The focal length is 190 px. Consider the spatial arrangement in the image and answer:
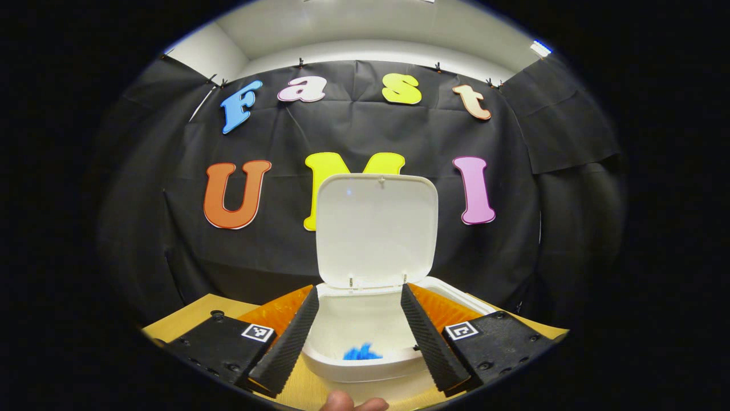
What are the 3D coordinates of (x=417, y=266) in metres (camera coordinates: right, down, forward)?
(0.084, 0.101, 0.259)

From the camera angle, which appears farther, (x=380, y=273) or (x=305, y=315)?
(x=380, y=273)

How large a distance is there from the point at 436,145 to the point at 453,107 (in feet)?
0.933

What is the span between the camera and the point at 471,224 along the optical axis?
56.9 cm

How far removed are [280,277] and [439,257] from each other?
53.1cm

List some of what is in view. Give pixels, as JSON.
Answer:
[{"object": "blue crumpled paper", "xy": [358, 353]}]

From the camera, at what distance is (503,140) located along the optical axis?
58.8 centimetres

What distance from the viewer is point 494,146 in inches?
23.54

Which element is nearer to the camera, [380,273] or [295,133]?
[380,273]

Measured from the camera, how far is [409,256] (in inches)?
10.11

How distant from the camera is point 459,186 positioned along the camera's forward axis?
57.7 cm

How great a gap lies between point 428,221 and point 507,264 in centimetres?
60.2

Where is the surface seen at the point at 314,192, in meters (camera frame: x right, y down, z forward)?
(-0.149, -0.054, 0.541)

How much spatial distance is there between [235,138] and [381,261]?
72.1cm

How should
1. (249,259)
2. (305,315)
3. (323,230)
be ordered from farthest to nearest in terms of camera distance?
(249,259) > (323,230) > (305,315)

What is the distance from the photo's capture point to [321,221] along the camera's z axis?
0.243 meters

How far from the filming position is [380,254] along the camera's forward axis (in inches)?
9.96

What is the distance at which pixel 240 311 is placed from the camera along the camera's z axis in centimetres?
39.5
